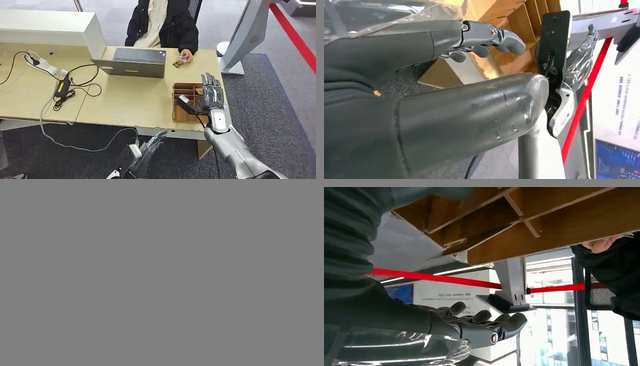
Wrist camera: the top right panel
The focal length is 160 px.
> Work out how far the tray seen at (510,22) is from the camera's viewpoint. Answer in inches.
15 in
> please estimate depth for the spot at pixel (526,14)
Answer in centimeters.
35 cm
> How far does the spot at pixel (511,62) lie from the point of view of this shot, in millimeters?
437 mm
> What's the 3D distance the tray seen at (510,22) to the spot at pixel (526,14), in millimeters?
47 mm
